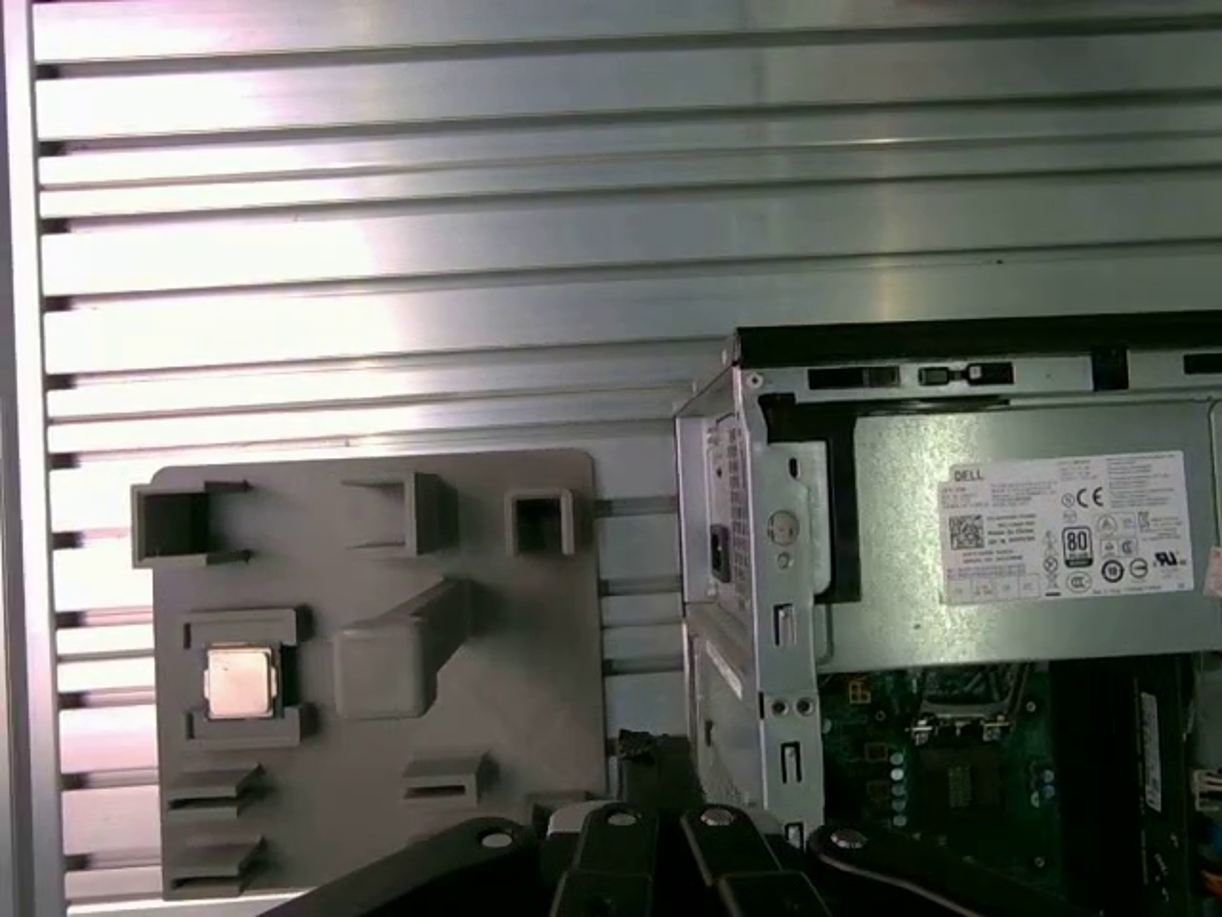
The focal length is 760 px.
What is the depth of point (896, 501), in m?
0.225
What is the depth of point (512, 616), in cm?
37.4
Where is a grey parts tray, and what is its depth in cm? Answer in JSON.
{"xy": [379, 654], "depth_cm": 23.3}
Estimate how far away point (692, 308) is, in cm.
38.8
